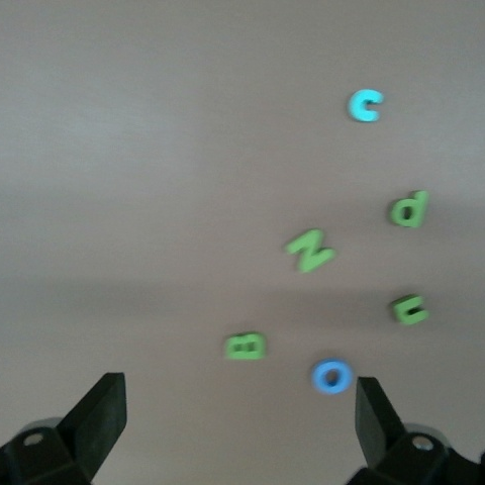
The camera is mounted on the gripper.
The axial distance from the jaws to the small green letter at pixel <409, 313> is 19 centimetres.
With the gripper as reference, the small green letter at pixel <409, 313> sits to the right.
